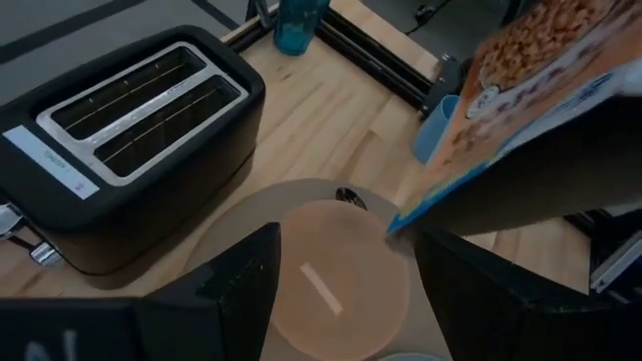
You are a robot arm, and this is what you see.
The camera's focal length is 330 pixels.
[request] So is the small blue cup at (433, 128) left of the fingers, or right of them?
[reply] Right.
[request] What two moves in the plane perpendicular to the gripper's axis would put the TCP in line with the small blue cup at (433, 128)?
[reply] Right by 0.161 m, then down by 0.037 m.
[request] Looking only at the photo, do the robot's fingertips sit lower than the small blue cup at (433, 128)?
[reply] Yes.
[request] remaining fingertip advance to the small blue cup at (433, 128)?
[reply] Around 0.409 m.
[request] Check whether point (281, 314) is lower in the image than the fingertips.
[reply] Yes.
